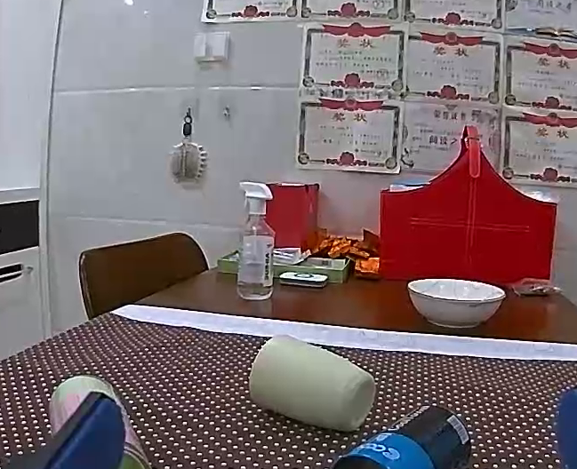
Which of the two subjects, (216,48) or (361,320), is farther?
(216,48)

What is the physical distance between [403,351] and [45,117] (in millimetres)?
1415

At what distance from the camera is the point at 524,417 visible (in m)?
0.523

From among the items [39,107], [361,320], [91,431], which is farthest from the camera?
[39,107]

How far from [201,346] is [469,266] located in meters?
0.718

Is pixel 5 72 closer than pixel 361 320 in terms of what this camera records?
No

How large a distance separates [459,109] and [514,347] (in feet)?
2.676

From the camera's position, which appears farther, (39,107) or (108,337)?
(39,107)

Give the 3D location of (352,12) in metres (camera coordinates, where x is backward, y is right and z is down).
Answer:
(-1.409, 0.166, -0.606)

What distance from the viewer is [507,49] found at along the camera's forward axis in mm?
1324

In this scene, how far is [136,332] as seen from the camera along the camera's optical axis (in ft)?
2.569

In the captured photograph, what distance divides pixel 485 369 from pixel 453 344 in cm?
9.2

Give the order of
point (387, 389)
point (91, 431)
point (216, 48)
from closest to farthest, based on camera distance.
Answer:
point (91, 431) < point (387, 389) < point (216, 48)

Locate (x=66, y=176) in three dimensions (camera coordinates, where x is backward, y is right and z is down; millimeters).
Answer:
(-1664, -718, -186)

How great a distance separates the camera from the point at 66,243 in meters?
1.689

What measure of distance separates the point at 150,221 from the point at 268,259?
69.6cm

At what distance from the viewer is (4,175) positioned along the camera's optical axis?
168.8cm

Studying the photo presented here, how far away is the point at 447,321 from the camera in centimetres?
86.3

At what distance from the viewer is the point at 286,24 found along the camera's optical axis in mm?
1455

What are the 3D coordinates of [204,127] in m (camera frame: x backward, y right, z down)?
(-1.539, -0.240, -0.304)

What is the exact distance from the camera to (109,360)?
65.9 centimetres

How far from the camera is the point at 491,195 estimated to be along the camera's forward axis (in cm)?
117.6

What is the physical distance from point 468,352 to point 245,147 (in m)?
0.960
